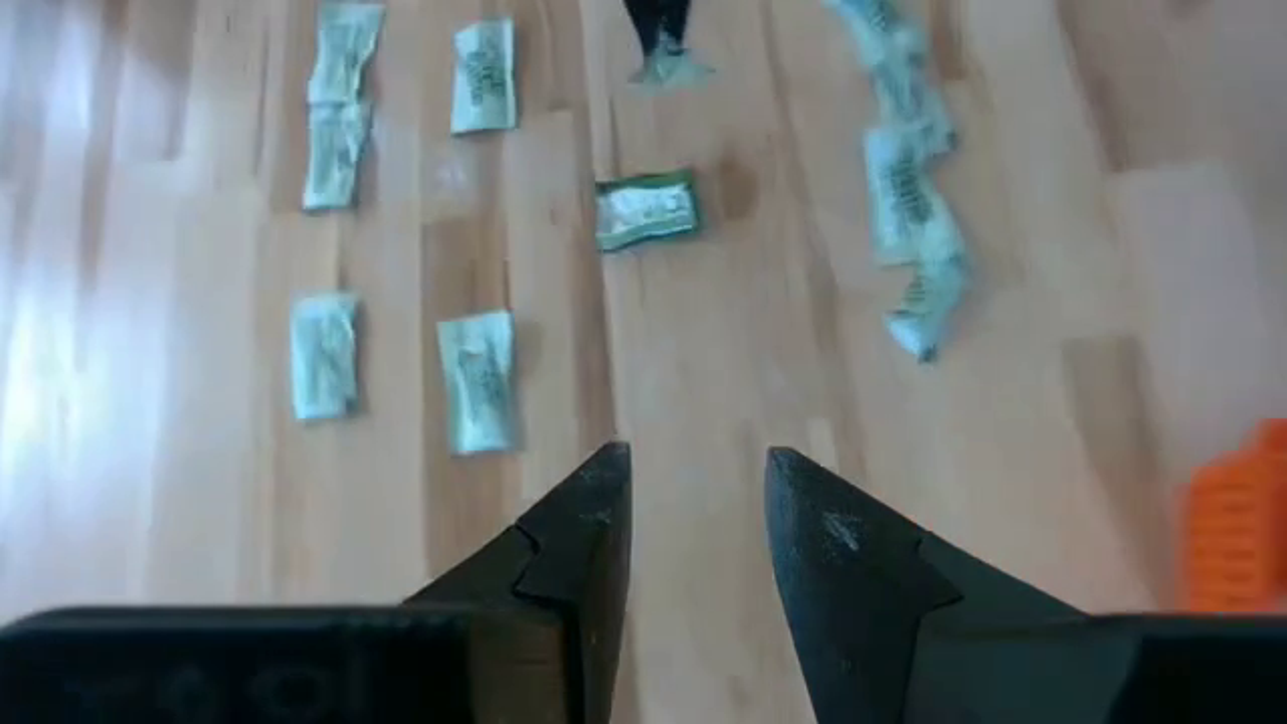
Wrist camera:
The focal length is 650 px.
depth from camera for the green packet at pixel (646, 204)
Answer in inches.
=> roughly 11.6 in
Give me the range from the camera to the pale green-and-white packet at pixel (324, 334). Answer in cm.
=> roughly 30.4 cm
